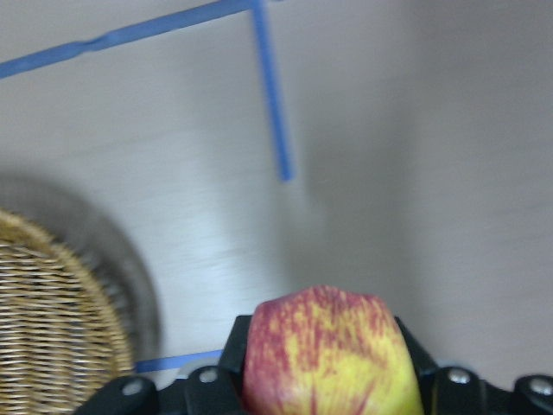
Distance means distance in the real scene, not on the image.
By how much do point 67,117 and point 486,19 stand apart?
288mm

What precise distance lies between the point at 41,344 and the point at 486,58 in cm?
38.9

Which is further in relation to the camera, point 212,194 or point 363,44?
point 212,194

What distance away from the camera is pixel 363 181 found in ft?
0.92

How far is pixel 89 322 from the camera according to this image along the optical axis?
0.31 meters

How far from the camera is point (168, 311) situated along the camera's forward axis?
313mm

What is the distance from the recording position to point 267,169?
0.932 feet

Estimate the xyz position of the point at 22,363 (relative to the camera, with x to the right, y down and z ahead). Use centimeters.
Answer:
(-21.4, 12.9, 32.9)

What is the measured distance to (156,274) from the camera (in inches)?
12.08

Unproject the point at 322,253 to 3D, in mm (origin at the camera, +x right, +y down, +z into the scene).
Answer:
(28, 34, 294)

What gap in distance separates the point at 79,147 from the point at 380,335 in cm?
25.9

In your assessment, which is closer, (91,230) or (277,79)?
(277,79)

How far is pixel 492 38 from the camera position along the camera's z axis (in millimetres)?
253

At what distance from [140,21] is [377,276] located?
0.790 feet

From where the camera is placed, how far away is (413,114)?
267 millimetres

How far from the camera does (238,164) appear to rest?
28.5cm

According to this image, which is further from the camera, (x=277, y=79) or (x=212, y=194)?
(x=212, y=194)

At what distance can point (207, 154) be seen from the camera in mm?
285

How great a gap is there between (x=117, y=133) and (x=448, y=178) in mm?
234

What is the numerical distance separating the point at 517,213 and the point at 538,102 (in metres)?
0.07

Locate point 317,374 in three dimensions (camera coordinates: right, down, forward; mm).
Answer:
(9, 46, 109)
